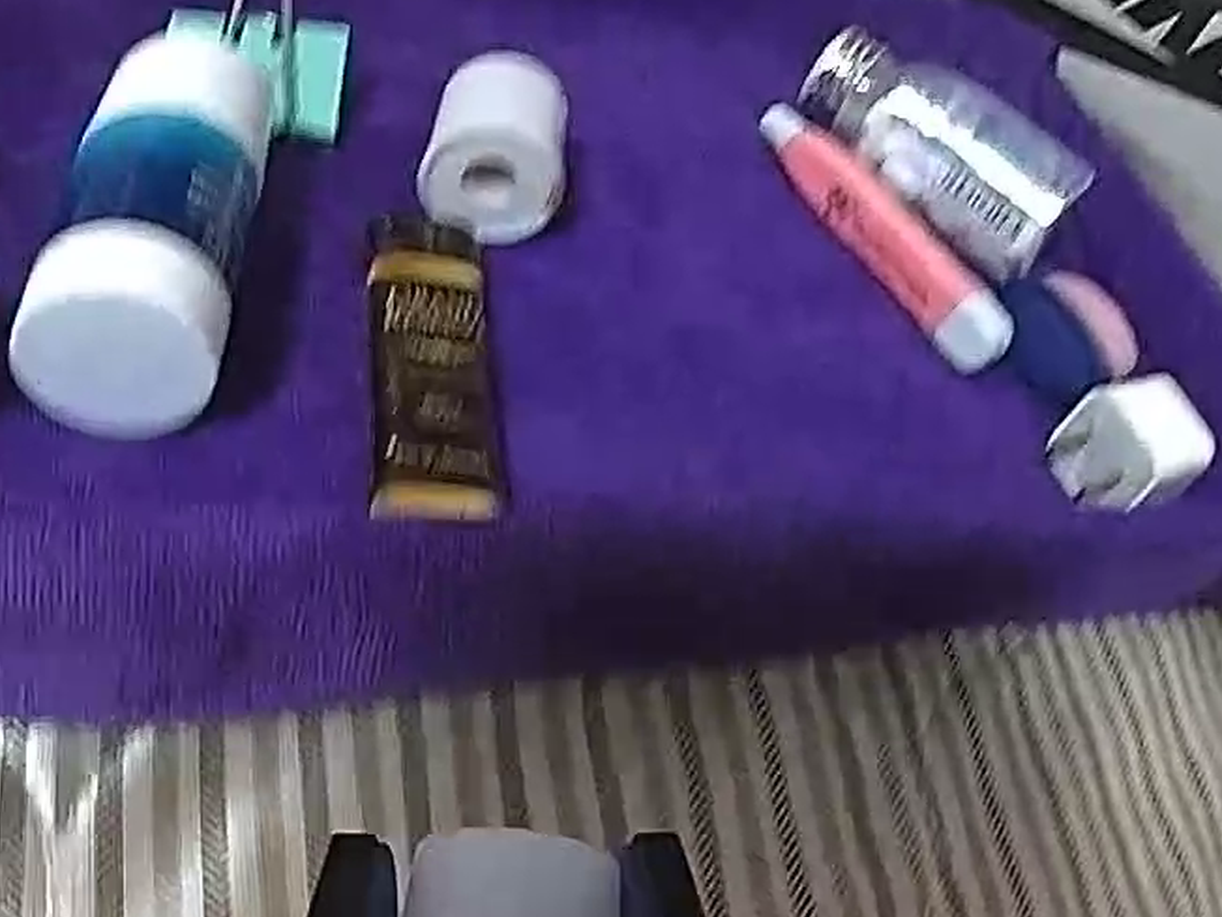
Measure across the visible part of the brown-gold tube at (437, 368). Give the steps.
Physical size ≈ 2.3 cm
Endpoints: (369, 370), (493, 368)
Apparent size = √((493 − 369)² + (370 − 368)²) = 124 px
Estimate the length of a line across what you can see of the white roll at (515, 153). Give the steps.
Physical size ≈ 2.9 cm
Endpoints: (433, 125), (566, 170)
Apparent size = √((566 − 433)² + (170 − 125)²) = 140 px
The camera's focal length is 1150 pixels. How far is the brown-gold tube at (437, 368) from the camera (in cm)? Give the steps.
Depth = focal length × physical size ÷ apparent size = 1150 × 2.3 ÷ 124 = 21.3 cm
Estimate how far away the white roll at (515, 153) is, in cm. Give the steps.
Depth = focal length × physical size ÷ apparent size = 1150 × 2.9 ÷ 140 = 23.8 cm
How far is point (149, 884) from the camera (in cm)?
15.8
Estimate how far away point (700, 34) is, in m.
0.303
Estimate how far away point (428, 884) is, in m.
0.111
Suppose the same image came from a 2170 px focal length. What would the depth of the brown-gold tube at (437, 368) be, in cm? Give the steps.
Depth = focal length × physical size ÷ apparent size = 2170 × 2.3 ÷ 124 = 40.2 cm
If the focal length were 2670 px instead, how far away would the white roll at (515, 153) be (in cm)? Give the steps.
Depth = focal length × physical size ÷ apparent size = 2670 × 2.9 ÷ 140 = 55.3 cm
